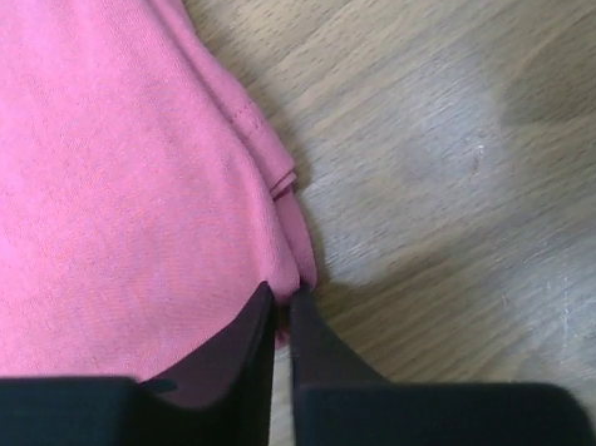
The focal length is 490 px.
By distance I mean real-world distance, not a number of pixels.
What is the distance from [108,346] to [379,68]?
0.121m

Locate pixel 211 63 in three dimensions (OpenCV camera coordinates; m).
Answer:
(-0.025, -0.047, 0.145)

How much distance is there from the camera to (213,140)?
0.143 meters

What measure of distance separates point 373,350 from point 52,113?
0.405 feet

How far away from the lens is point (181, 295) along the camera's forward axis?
0.151 meters

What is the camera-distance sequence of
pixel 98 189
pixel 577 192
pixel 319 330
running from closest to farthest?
1. pixel 319 330
2. pixel 577 192
3. pixel 98 189

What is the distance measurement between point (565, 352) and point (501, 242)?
3.5 centimetres

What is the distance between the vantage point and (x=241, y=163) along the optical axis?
0.464 ft

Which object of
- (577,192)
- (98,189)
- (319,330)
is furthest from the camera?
(98,189)

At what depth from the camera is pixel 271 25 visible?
15.3cm

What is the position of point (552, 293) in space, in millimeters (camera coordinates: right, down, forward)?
(71, 20, 134)

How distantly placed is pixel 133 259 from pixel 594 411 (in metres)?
0.140

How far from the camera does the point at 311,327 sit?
0.104 metres

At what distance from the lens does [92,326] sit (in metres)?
0.157

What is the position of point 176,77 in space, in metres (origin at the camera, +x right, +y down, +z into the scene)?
(-0.035, -0.042, 0.144)

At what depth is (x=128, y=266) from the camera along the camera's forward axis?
152 millimetres

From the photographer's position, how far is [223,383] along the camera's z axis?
2.91 inches

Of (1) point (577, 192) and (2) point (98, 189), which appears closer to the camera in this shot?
(1) point (577, 192)

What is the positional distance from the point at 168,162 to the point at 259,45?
4.6cm

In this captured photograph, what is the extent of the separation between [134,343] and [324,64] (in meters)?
0.106

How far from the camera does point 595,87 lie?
0.130 meters

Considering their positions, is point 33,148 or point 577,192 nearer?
point 577,192
